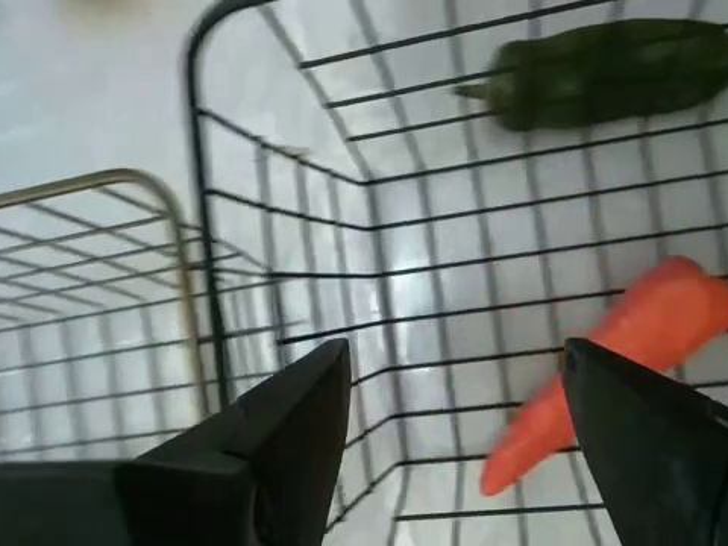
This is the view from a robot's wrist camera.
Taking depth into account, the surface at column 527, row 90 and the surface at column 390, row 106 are 80 mm apart.
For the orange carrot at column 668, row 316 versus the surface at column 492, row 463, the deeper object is the surface at column 492, row 463.
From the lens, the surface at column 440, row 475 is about 259 mm away.
